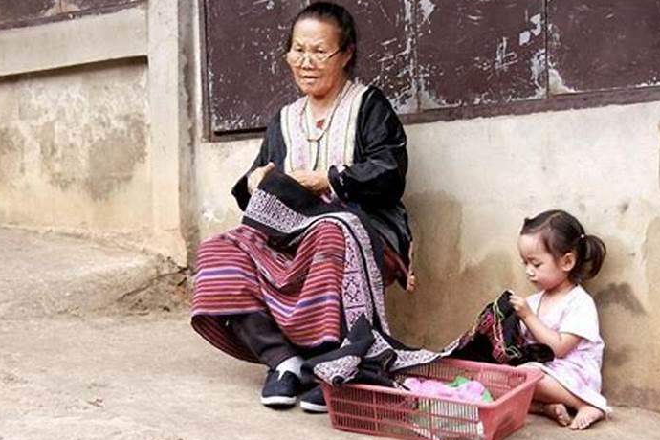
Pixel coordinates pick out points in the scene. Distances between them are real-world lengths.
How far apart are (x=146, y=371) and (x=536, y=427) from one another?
1562 millimetres

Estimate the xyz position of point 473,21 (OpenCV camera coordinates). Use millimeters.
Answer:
(484, -671, 6963)

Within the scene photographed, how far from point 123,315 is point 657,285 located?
3114 mm

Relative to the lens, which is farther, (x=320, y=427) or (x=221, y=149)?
(x=221, y=149)

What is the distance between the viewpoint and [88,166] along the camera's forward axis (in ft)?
31.7

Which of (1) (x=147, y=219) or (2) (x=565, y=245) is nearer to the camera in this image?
(2) (x=565, y=245)

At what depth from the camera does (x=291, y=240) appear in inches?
250

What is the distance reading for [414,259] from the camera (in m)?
7.33

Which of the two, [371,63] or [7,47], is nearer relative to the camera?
[371,63]

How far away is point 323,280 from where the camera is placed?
6.04 meters

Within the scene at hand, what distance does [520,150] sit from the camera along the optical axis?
22.0ft

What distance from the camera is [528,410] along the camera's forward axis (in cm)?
605

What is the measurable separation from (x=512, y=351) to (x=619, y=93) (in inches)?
33.7

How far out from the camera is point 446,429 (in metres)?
5.28

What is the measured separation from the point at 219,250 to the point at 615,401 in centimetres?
130

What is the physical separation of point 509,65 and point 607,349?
42.8 inches

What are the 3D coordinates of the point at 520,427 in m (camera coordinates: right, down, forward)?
(0.53, 0.57, 5.72)

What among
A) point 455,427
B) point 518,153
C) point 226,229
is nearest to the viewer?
point 455,427

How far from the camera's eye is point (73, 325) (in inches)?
317

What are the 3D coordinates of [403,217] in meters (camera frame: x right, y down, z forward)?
(0.24, -0.01, 6.78)

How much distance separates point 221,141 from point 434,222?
6.06ft

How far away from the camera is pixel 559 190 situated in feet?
21.3

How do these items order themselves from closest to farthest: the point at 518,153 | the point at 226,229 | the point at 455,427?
the point at 455,427 → the point at 518,153 → the point at 226,229
